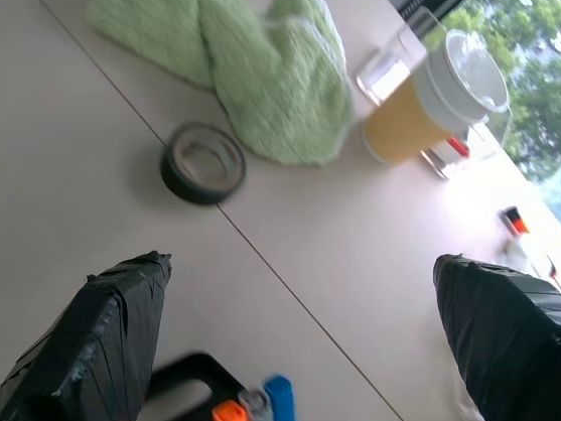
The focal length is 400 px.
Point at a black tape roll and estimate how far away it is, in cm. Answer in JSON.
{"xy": [202, 169], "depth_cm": 24.4}
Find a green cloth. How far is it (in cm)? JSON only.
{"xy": [272, 67], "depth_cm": 26.6}
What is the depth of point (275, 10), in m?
0.310
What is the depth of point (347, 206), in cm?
32.2
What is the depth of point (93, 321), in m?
0.063
